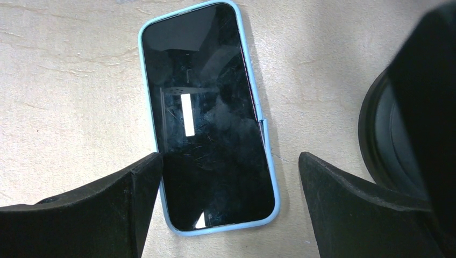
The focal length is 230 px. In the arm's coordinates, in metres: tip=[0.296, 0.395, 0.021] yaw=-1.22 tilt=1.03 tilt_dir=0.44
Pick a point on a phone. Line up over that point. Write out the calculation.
Phone: pixel (219, 188)
Going straight down, the gripper lands at: (231, 156)
Offset right in the image ≈ -0.008 m
Offset up in the image ≈ -0.020 m
Image right, in the arm's axes = (cos(yaw), sin(yaw)) = (cos(-1.22), sin(-1.22)) = (0.344, -0.939)
Image up, in the arm's axes = (-sin(yaw), cos(yaw)) = (0.939, 0.344)
Move = offset right × image right + offset up × image up = -0.008 × (0.344, -0.939) + (-0.020) × (0.939, 0.344) = (-0.022, 0.001) m
Target = tip + move = (0.296, 0.395) + (-0.022, 0.001) = (0.274, 0.396) m
Length of the move = √((-0.022)² + 0.001²) = 0.022 m
Lined up already (within 0.02 m)? 0.022 ≥ 0.02, so no
